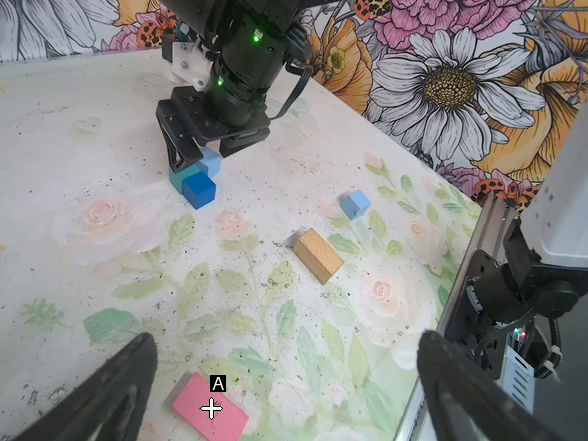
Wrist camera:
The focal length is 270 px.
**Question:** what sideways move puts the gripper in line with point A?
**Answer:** 6.5 cm left

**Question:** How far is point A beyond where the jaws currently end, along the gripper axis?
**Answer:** 6.8 cm

